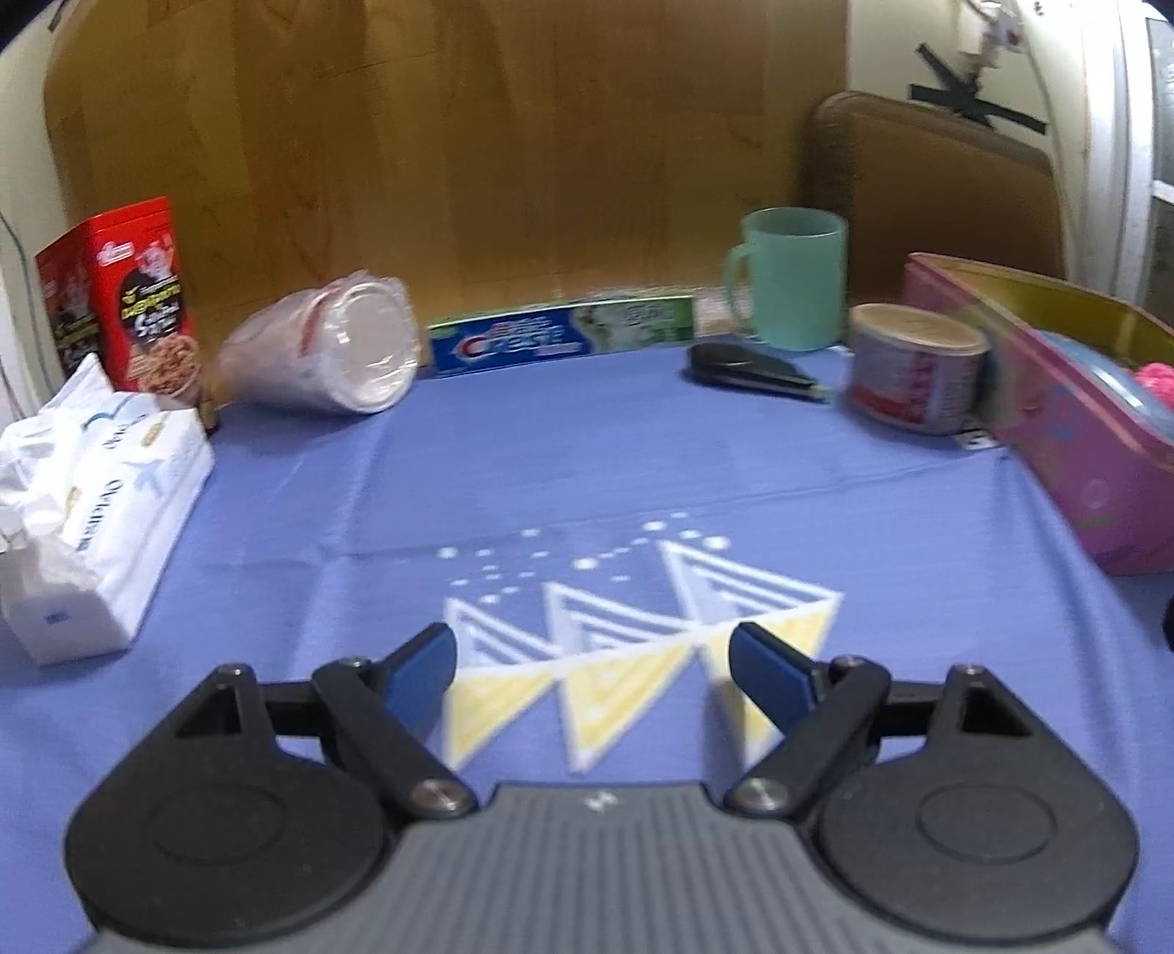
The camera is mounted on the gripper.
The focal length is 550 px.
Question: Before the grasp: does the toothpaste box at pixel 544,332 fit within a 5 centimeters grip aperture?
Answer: Yes

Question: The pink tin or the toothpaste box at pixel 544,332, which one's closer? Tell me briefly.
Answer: That's the pink tin.

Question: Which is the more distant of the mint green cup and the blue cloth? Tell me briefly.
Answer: The more distant is the mint green cup.

